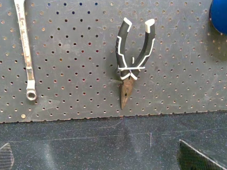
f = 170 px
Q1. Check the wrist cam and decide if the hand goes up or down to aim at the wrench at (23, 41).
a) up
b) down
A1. a

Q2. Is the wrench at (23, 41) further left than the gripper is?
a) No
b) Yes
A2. b

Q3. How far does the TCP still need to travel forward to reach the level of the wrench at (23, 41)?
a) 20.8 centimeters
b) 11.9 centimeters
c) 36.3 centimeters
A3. a

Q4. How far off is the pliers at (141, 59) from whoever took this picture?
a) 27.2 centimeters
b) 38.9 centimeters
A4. a

